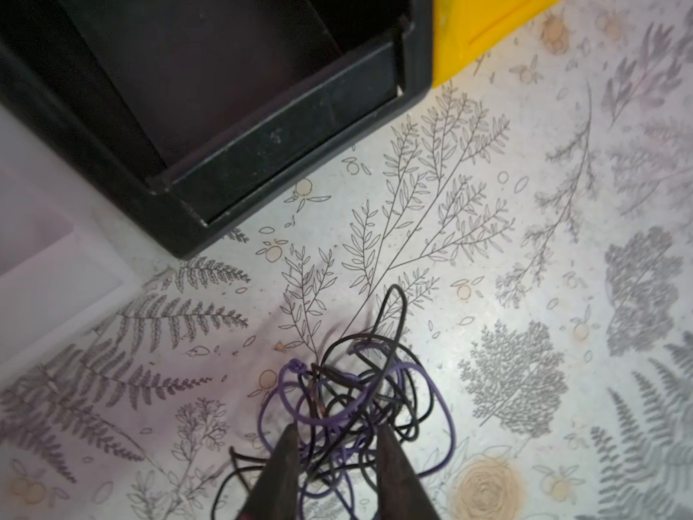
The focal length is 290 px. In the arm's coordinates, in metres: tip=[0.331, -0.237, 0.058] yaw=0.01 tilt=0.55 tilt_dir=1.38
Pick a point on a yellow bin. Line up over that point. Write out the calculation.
Yellow bin: pixel (471, 24)
Going straight down, the gripper lands at: (331, 389)
Error right in the picture ~ 0.049 m
Error up in the picture ~ 0.140 m
Picture right, in the arm's axes = (cos(yaw), sin(yaw)) = (cos(0.01), sin(0.01)) = (1.000, 0.010)
Picture up, in the arm's axes = (-sin(yaw), cos(yaw)) = (-0.010, 1.000)
Move = error right * picture right + error up * picture up = 0.049 * (1.000, 0.010) + 0.140 * (-0.010, 1.000) = (0.048, 0.140) m
New position = tip + move = (0.331, -0.237) + (0.048, 0.140) = (0.379, -0.097) m
Length of the move = sqrt(0.048**2 + 0.140**2) = 0.148 m
Lined up already (within 0.02 m)? 0.148 >= 0.02, so no
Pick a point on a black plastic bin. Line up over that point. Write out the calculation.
Black plastic bin: pixel (194, 102)
Going straight down, the gripper lands at: (331, 389)
Error right in the picture ~ -0.063 m
Error up in the picture ~ 0.124 m
Picture right, in the arm's axes = (cos(yaw), sin(yaw)) = (cos(0.01), sin(0.01)) = (1.000, 0.010)
Picture up, in the arm's axes = (-sin(yaw), cos(yaw)) = (-0.010, 1.000)
Move = error right * picture right + error up * picture up = -0.063 * (1.000, 0.010) + 0.124 * (-0.010, 1.000) = (-0.064, 0.123) m
New position = tip + move = (0.331, -0.237) + (-0.064, 0.123) = (0.267, -0.114) m
Length of the move = sqrt((-0.064)**2 + 0.123**2) = 0.139 m
Lined up already (within 0.02 m)? 0.139 >= 0.02, so no
